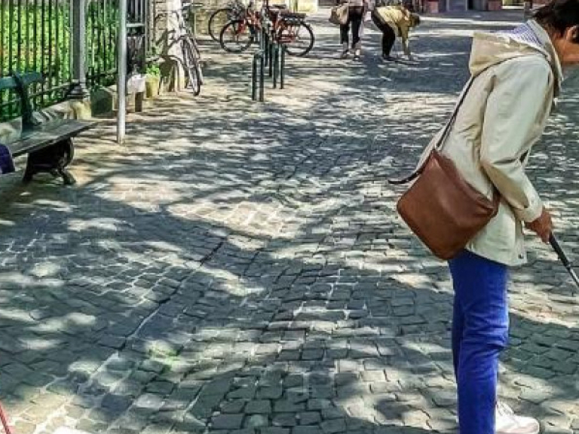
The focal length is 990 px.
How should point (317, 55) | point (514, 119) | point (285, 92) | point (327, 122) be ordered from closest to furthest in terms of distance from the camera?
1. point (514, 119)
2. point (327, 122)
3. point (285, 92)
4. point (317, 55)

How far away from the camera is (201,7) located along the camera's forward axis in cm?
2605

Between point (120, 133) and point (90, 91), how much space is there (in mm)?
1605

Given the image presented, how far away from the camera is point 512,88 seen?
302 cm

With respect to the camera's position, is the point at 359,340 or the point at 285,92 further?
the point at 285,92

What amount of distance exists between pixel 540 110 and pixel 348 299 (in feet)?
8.70

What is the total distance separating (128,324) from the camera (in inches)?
206

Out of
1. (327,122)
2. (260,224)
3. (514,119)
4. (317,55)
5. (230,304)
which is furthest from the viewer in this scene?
(317,55)

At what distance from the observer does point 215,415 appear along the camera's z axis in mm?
4128

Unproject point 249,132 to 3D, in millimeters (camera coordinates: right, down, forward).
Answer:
(-447, -963, 11301)

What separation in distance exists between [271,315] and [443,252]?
2353mm

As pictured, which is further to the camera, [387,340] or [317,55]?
[317,55]

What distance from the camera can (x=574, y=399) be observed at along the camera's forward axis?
411 centimetres

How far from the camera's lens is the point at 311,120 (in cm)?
1229

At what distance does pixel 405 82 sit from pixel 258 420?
41.7 ft

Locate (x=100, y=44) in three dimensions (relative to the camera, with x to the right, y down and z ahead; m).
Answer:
(-2.33, -2.15, 12.30)

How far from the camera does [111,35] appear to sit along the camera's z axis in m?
12.7

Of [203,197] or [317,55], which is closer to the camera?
[203,197]

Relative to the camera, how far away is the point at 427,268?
20.0 feet

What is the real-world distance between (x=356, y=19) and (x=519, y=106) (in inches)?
701

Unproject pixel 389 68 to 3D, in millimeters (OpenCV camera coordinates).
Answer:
(1880, -2785, 18407)

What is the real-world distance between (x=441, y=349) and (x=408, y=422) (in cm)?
83

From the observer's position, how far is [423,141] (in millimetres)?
10476
